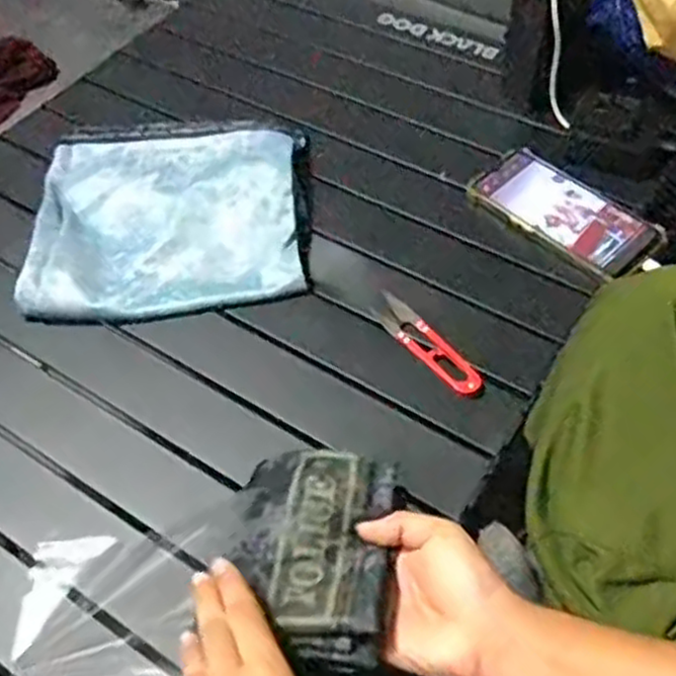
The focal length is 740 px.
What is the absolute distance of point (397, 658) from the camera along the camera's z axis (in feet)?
1.311

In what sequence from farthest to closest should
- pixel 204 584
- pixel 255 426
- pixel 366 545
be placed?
pixel 255 426, pixel 366 545, pixel 204 584

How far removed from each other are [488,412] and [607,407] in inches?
5.03

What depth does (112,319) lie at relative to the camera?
0.611 metres

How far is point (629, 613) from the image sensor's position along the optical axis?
0.403 meters

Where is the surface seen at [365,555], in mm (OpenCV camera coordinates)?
(16, 127, 434)

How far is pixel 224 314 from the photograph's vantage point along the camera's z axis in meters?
0.617

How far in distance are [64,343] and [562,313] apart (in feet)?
1.323

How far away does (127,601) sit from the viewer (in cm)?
48.5

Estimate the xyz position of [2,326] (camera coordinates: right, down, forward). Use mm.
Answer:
(-279, -10, 619)

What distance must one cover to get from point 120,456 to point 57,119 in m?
0.420

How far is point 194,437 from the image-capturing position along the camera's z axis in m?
0.555

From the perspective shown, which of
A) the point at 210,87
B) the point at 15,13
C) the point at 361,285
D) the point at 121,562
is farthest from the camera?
the point at 15,13

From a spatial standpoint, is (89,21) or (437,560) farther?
(89,21)

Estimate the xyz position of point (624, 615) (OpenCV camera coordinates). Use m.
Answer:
(0.157, 0.152, 0.404)

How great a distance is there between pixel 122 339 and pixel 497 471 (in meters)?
0.314

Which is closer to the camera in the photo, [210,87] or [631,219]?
[631,219]

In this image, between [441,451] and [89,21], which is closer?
[441,451]

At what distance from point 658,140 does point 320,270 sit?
357mm

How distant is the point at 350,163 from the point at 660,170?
11.72 inches

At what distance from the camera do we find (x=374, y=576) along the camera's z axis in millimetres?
419

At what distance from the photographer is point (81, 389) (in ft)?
1.905

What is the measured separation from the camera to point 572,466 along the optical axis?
1.440ft
